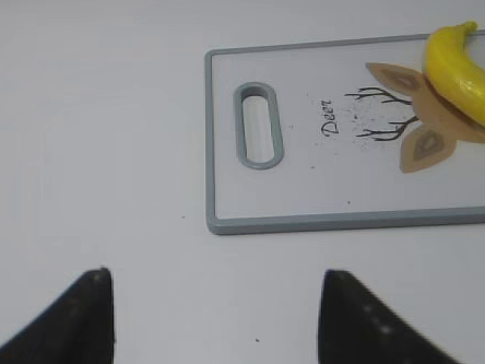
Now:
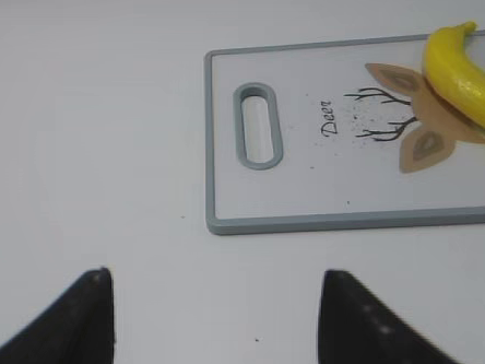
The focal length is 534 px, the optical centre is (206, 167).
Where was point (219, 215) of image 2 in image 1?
[219, 215]
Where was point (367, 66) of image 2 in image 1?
[368, 65]
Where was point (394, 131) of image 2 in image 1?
[395, 131]
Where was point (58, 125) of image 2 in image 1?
[58, 124]
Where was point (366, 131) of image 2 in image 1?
[367, 131]
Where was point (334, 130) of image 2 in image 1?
[335, 130]
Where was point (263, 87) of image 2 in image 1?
[264, 87]
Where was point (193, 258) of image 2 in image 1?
[194, 258]
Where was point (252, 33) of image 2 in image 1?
[252, 32]
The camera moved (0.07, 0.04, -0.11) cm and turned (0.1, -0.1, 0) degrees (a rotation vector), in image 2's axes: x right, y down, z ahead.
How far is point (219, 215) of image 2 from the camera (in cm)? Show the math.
In image 1: (219, 215)
Lens distortion: small
Corrected for the turn = (219, 215) rotated by (-0.1, 0.1, 0) degrees = (220, 216)
Shift in x = 220 - 219 = 1 px, too small to triangulate
Estimated depth ≈ 42.4 cm
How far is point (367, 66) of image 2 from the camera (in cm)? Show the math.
In image 1: (368, 65)
Lens distortion: small
Corrected for the turn = (368, 65) rotated by (-0.1, 0.1, 0) degrees = (369, 66)
Shift in x = 369 - 367 = 2 px, too small to triangulate
Estimated depth ≈ 52.9 cm
